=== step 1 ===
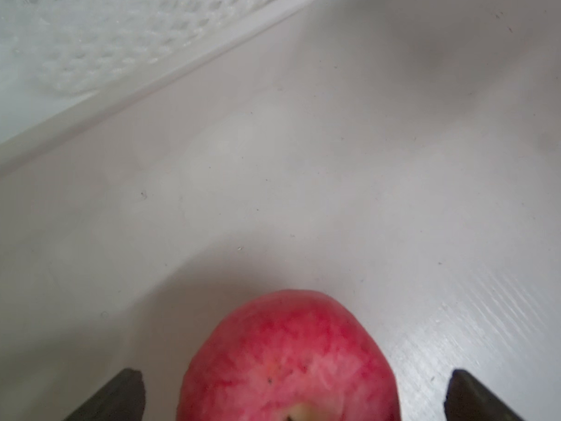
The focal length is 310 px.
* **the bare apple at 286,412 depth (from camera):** 7.9 cm.
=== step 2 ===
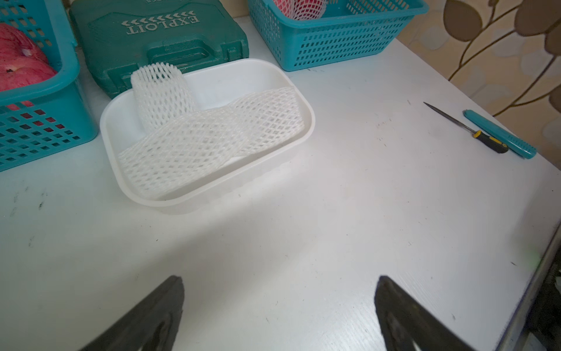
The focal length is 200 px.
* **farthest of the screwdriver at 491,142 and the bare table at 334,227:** The screwdriver.
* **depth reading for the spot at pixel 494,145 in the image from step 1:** 18.6 cm.
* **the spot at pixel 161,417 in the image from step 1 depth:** 13.1 cm.
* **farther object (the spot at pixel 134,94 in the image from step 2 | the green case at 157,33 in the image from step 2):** The green case at 157,33 in the image from step 2.
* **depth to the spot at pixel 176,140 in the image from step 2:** 21.7 cm.
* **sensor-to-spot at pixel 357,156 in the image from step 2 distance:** 33.4 cm.
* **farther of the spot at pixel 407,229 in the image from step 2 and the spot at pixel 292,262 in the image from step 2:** The spot at pixel 407,229 in the image from step 2.
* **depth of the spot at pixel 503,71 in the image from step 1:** 20.4 cm.
